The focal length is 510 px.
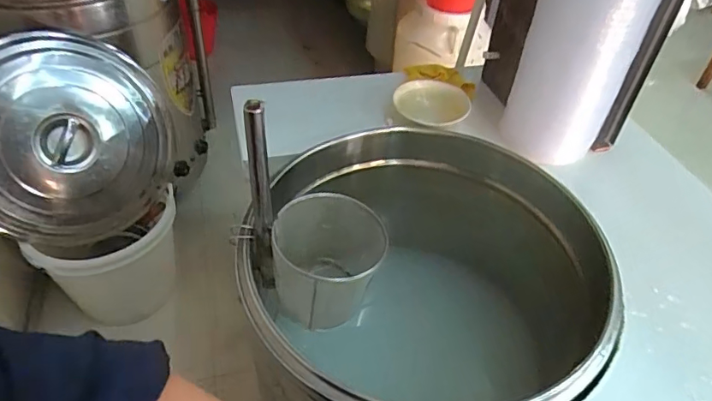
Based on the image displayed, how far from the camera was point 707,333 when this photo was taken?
0.708m

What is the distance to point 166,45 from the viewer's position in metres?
1.526

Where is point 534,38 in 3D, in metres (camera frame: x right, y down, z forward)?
(0.314, -0.285, 0.897)

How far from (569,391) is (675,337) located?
229 mm

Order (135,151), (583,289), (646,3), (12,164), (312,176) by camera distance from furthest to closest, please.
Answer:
(135,151) → (12,164) → (583,289) → (312,176) → (646,3)

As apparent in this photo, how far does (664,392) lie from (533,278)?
0.526 metres

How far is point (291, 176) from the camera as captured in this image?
949 mm

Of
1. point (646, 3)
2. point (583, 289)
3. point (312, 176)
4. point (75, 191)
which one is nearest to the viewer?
point (646, 3)

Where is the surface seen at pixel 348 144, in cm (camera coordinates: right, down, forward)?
(-1.3, -10.0, 91.1)

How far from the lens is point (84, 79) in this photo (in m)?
1.284

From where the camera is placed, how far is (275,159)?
0.911m

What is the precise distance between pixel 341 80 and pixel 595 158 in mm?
539

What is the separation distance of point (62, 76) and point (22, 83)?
85 mm

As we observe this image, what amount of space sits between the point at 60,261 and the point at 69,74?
462 mm

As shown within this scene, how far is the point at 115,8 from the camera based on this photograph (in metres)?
1.252

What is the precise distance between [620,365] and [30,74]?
4.386 ft

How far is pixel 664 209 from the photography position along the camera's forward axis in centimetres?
86.3

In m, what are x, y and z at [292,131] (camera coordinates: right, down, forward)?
(-0.150, -0.162, 1.197)

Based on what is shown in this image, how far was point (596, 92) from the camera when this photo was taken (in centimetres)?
86.4

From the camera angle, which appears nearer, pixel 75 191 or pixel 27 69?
pixel 27 69

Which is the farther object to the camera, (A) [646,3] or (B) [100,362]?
(A) [646,3]

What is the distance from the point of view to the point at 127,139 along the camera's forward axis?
151.8 cm

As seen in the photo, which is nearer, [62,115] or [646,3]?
[646,3]
